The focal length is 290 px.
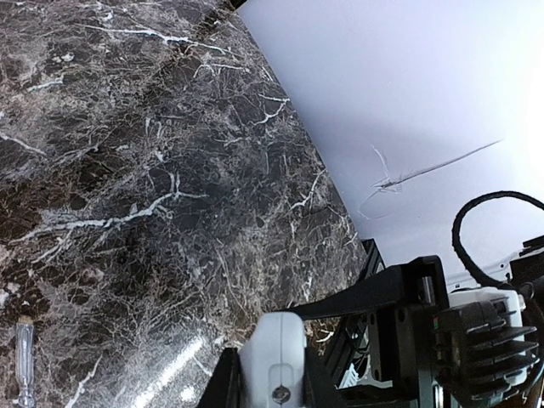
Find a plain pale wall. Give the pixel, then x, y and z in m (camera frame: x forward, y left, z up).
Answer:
[382, 76], at (0.564, -0.259, 0.282)

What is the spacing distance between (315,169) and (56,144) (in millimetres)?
481

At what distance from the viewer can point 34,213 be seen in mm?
194

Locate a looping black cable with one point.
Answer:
[458,235]

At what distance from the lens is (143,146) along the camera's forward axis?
0.302m

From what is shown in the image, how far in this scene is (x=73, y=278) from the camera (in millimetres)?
206

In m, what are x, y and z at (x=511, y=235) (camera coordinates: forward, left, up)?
(0.537, -0.606, -0.076)

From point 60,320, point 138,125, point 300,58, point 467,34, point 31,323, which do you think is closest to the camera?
point 31,323

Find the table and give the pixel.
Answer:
(127, 170)

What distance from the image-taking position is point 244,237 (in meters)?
0.380

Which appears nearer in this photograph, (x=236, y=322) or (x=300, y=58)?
(x=236, y=322)

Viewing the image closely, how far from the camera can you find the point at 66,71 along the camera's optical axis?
0.244 metres

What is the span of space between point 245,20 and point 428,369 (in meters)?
0.793

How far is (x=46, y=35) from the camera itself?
228mm

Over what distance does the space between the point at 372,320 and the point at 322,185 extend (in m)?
0.436

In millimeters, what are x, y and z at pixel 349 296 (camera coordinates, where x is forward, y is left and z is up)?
(145, -45, -48)

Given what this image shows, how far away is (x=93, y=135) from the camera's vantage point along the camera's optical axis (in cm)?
25.6

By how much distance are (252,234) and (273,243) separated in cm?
4.1

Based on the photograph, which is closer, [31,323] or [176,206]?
[31,323]

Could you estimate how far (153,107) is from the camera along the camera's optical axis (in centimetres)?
32.7
